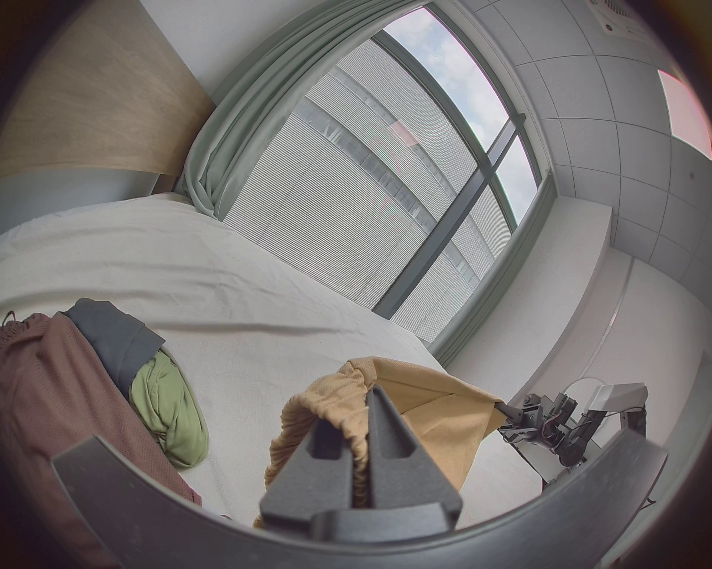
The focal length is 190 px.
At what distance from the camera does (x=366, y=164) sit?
3.518ft

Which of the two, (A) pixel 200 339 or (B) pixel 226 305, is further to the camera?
(B) pixel 226 305

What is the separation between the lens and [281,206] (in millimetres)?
1007

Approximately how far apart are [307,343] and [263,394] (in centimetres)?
23.1

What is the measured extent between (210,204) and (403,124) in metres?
1.260

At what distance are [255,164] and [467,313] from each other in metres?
2.032

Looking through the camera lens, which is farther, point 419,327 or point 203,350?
point 419,327

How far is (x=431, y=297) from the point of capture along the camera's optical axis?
5.291ft

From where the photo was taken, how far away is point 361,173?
1.088 m

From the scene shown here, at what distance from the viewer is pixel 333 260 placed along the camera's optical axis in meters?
1.264

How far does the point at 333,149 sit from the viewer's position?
0.969 metres

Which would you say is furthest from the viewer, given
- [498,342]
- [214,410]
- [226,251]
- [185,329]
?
[498,342]

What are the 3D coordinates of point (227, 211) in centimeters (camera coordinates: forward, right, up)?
(88.3, -68.5, 39.4)

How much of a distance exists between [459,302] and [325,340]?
1637mm

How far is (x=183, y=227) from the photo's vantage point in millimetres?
522

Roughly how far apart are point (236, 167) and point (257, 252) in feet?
1.428

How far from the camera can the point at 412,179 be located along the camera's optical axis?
1.223m

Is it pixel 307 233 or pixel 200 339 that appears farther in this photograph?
pixel 307 233

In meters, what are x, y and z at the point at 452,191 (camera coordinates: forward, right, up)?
(1.394, 0.810, 0.771)

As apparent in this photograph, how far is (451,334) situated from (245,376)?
186.1 centimetres

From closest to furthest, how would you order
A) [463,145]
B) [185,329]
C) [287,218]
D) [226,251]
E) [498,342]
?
[185,329] → [226,251] → [287,218] → [463,145] → [498,342]

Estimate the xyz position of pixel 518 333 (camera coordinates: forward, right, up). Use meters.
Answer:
(1.535, 1.641, -0.497)

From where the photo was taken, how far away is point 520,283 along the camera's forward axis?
67.30 inches
